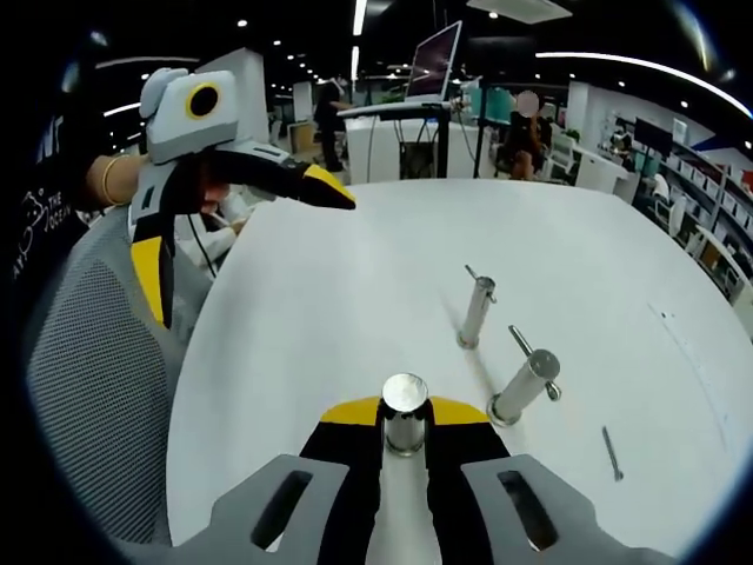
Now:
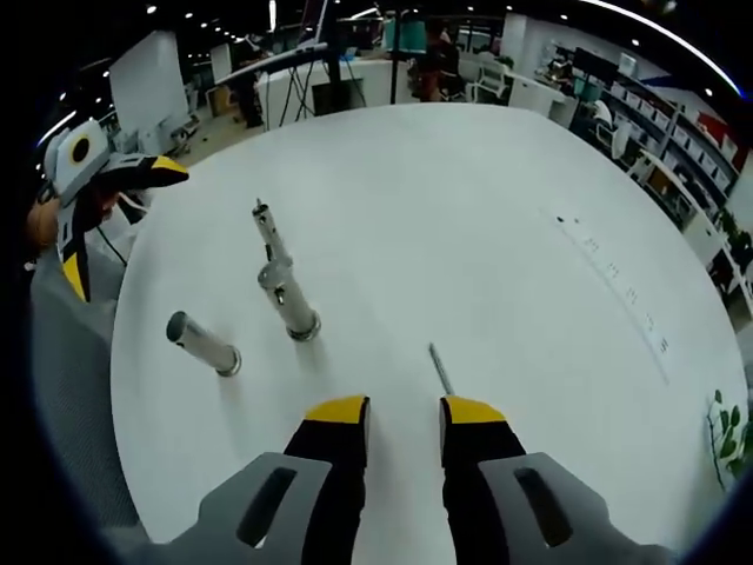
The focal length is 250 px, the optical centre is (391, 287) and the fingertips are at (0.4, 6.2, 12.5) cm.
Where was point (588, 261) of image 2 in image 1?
[684, 356]
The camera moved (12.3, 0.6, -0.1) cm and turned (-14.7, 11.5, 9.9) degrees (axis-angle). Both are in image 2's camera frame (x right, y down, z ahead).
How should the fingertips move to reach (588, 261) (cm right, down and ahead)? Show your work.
Match in image 1: (684, 356)
Lens distortion: too large to triangulate
Depth ≈ 22.2 cm
Right of the camera ≈ 22.9 cm
Down from the camera ≈ -3.0 cm
Offset = (right, down, depth) − fingertips = (22.9, -3.0, 22.2) − (0.4, 6.2, 12.5) = (22.5, -9.2, 9.7) cm
Between the fingers? no
